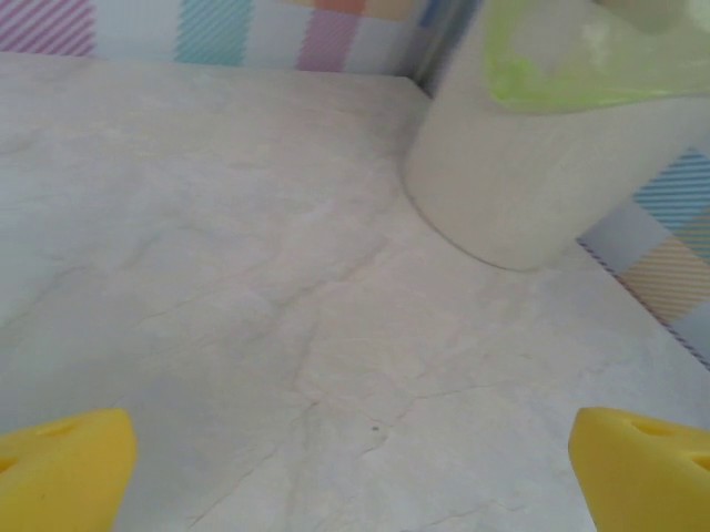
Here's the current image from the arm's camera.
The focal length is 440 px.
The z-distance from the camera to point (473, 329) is 404 millimetres.
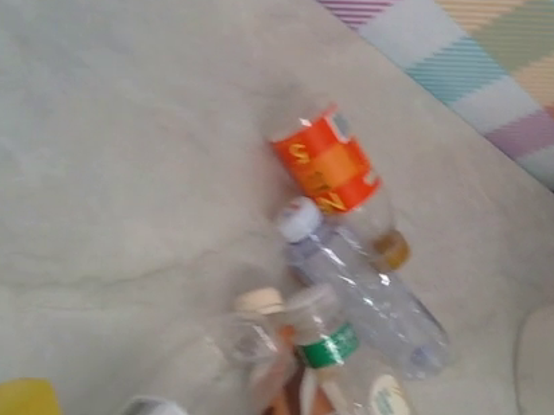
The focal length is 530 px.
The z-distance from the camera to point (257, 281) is 387 millimetres.
